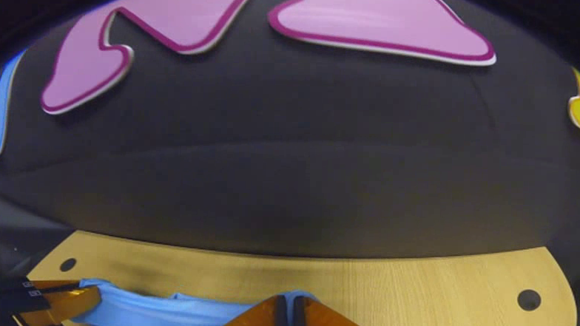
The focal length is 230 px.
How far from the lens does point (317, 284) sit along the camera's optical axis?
261 millimetres

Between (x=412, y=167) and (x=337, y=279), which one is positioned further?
(x=337, y=279)

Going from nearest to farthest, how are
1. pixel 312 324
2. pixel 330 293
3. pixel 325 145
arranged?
pixel 312 324, pixel 325 145, pixel 330 293

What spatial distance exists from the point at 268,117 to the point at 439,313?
0.331 metres

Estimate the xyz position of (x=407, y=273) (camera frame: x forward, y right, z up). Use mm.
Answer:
(259, 179, -172)

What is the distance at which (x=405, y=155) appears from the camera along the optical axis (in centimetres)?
17.9

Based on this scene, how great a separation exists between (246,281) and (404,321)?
0.233 m

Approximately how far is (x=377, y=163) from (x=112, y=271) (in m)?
0.485

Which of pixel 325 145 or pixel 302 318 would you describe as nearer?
pixel 302 318

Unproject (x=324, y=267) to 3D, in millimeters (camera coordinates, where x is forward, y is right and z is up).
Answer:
(294, 52, -171)

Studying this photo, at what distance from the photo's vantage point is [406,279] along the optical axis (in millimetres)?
246

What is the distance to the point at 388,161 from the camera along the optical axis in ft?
0.608

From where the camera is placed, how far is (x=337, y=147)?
7.22 inches

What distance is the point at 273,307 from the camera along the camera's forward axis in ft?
0.338

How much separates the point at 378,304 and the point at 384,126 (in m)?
0.242

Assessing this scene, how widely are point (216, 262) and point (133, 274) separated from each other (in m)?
0.173

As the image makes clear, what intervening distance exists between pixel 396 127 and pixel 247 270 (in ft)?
0.965

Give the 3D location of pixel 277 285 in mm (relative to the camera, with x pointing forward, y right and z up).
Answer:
(264, -18, -188)

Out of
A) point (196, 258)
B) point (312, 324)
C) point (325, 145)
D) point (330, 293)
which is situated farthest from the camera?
point (196, 258)

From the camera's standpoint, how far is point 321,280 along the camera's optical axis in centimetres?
26.8

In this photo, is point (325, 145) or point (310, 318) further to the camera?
point (325, 145)

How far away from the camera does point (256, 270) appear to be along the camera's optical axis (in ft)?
0.965

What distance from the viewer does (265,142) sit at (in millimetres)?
186
